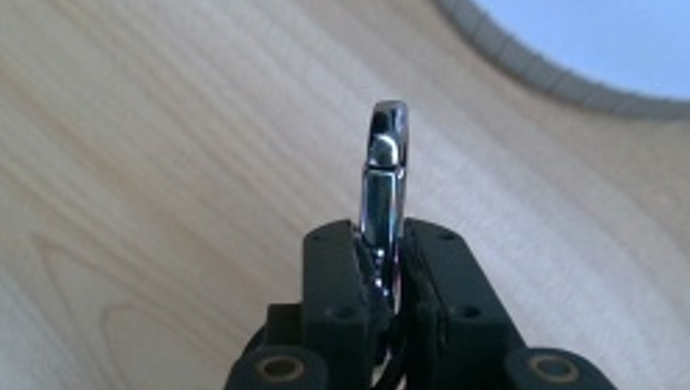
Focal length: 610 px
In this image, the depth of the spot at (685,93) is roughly eighteen centimetres.
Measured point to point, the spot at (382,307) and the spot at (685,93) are fourteen centimetres apart.
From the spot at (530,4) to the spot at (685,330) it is eleven centimetres.
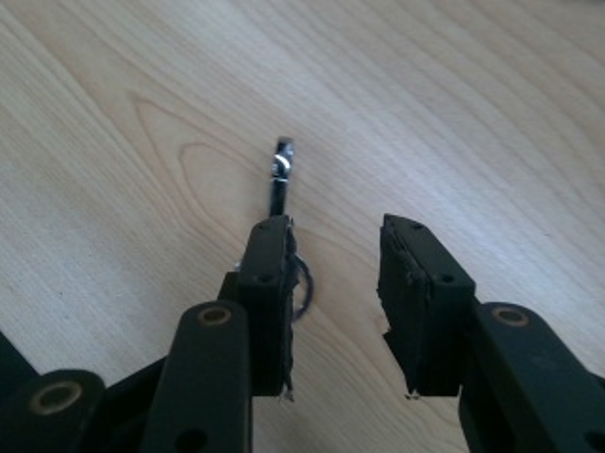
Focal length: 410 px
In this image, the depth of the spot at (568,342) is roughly fifteen centimetres.
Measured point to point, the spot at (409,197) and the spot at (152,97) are eleven centimetres apart.
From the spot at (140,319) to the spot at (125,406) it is ten centimetres.
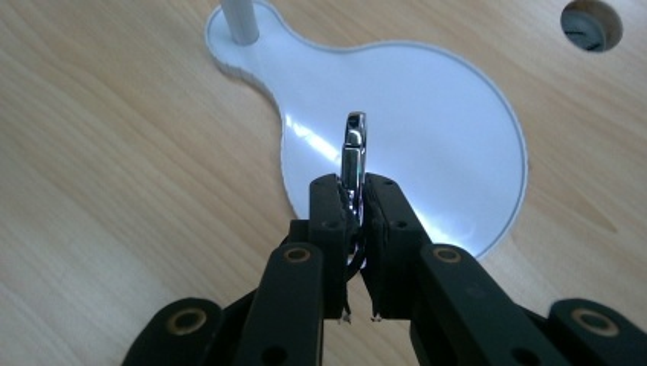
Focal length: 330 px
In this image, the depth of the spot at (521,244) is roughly twenty-three centimetres.
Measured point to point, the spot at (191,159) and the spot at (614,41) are thirty-four centimetres apart.
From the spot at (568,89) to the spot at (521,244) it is thirteen centimetres.
